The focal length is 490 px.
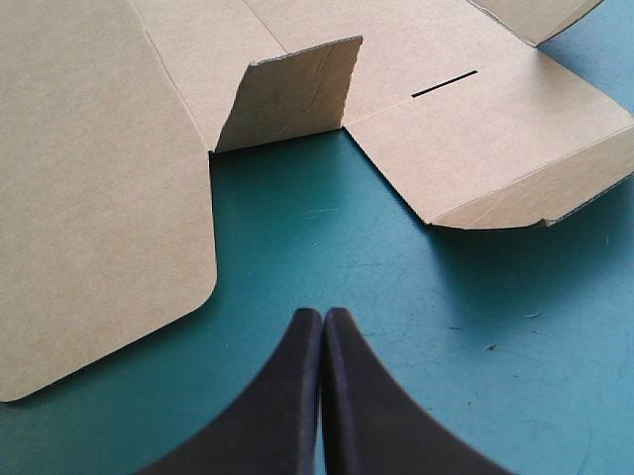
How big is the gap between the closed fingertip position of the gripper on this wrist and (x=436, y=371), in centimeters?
14.8

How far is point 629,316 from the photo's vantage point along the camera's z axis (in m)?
0.264

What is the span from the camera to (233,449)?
0.064 meters

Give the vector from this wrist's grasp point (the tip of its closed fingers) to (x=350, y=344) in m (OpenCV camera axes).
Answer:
(0.006, -0.006, -0.024)

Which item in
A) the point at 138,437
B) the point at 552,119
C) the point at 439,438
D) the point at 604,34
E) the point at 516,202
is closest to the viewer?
the point at 439,438

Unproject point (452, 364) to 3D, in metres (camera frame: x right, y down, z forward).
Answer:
(0.070, 0.077, 0.251)

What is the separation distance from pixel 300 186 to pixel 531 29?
0.257 metres

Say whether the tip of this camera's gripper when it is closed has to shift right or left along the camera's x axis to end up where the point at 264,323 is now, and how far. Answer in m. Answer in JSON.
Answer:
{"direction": "left", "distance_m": 0.029}

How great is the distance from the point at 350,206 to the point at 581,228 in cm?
14.0

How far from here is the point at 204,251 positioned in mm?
281

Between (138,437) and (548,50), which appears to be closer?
(138,437)

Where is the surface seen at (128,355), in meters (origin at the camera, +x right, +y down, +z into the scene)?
(-0.097, 0.073, 0.256)

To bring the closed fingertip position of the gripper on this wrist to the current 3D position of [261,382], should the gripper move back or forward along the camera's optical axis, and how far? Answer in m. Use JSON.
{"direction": "back", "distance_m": 0.038}

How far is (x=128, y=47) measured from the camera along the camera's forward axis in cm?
39.2

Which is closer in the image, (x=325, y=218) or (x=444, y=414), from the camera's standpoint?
(x=444, y=414)

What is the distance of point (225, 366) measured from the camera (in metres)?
0.252

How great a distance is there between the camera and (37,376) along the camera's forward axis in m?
0.247

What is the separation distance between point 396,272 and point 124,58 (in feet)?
0.885

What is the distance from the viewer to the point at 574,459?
0.224 m

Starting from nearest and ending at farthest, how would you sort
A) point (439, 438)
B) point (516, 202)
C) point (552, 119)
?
point (439, 438)
point (516, 202)
point (552, 119)

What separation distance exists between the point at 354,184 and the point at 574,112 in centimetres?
17.4

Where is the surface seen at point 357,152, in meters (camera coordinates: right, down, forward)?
(0.029, -0.043, 0.342)

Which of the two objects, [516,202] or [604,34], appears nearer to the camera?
[516,202]

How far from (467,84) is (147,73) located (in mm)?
245

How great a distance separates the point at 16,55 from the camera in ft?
1.286

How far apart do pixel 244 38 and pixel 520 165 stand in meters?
0.244

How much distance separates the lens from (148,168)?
31.9 centimetres
